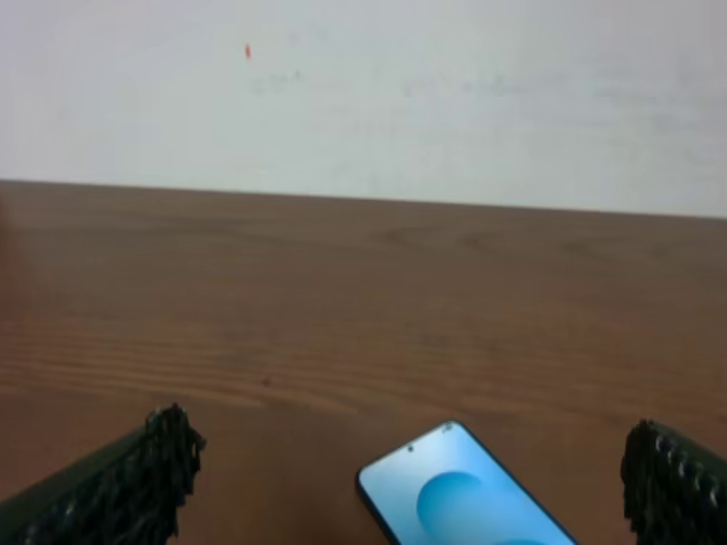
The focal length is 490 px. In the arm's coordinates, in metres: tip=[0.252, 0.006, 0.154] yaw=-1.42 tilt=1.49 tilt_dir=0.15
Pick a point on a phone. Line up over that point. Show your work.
Phone: pixel (444, 498)
Going straight down, the gripper lands: below the image
Error right in the image ≈ 0.026 m
Error up in the image ≈ 0.097 m
Image right, in the arm's axes = (cos(yaw), sin(yaw)) = (cos(-1.42), sin(-1.42)) = (0.150, -0.989)
Image up, in the arm's axes = (-sin(yaw), cos(yaw)) = (0.989, 0.150)
Move = error right × image right + error up × image up = 0.026 × (0.150, -0.989) + 0.097 × (0.989, 0.150) = (0.100, -0.011) m
Goal = tip + move = (0.252, 0.006) + (0.100, -0.011) = (0.352, -0.005) m
Length of the move = √(0.100² + (-0.011)²) = 0.101 m
Lined up before moving (within 0.02 m)? 0.101 ≥ 0.02, so no
